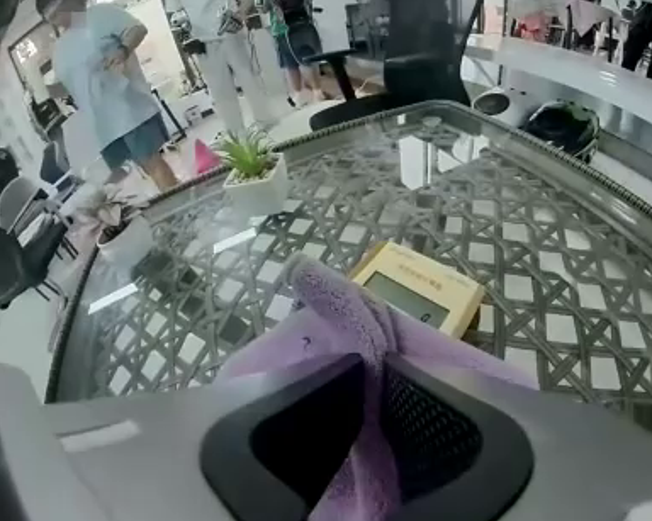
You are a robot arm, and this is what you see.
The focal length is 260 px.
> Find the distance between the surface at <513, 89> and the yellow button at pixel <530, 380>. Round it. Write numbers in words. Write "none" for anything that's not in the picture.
none
> What's the camera depth reading for the surface at <491, 97>? Round it. Write numbers in words.
Ninety-three centimetres
> Work out whether the surface at <479, 240> or the surface at <292, 143> is the more distant one.
The surface at <292, 143>
> Where in the image can you see a small potted plant? Write "none" for anything that's not in the picture.
<247, 160>
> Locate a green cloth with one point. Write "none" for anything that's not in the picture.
none
> Locate a purple cloth with one point. Write "none" for anything that's not in the picture.
<342, 333>
